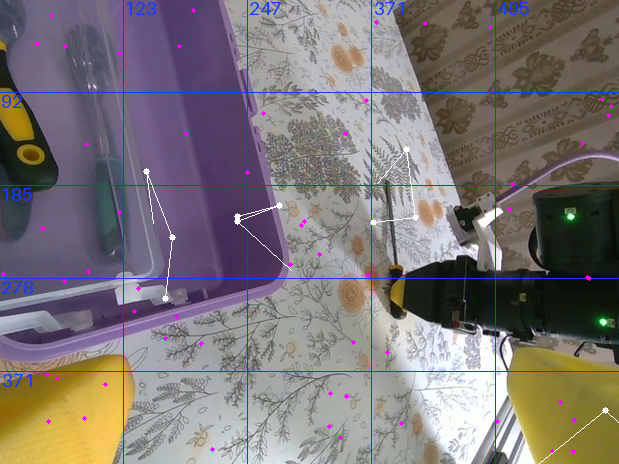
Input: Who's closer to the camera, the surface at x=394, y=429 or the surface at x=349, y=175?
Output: surface at x=394, y=429
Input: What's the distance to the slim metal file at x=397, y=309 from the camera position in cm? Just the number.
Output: 41.5
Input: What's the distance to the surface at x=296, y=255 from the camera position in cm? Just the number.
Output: 34.3
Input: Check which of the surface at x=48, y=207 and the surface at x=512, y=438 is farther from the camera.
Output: surface at x=512, y=438
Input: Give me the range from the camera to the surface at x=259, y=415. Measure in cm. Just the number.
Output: 27.5
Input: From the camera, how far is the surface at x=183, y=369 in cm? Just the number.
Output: 24.6
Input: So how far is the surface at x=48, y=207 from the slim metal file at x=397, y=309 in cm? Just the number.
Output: 33.3
